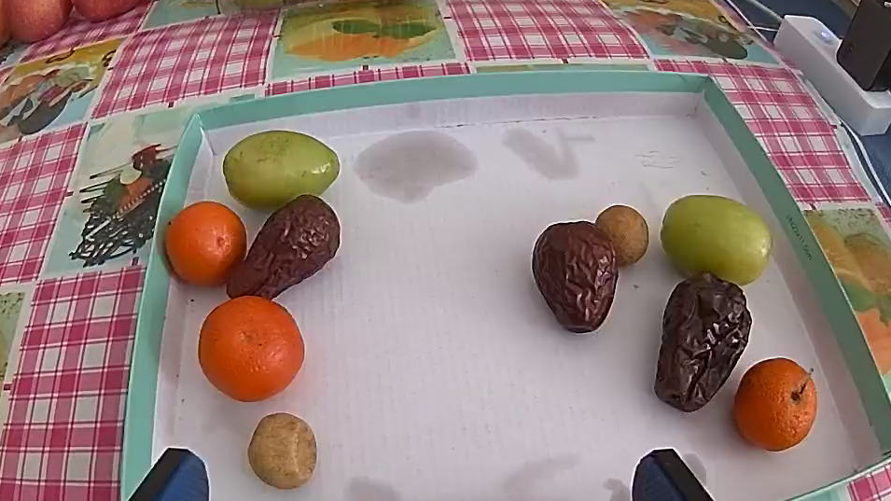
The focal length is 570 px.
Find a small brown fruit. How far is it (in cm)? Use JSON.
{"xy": [281, 451], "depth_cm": 18.2}
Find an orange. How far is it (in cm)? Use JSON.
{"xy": [250, 350], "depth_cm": 19.1}
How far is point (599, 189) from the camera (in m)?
0.267
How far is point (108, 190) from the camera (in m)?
0.284
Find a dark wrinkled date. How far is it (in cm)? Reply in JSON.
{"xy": [706, 320], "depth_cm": 19.4}
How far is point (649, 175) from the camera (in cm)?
27.2
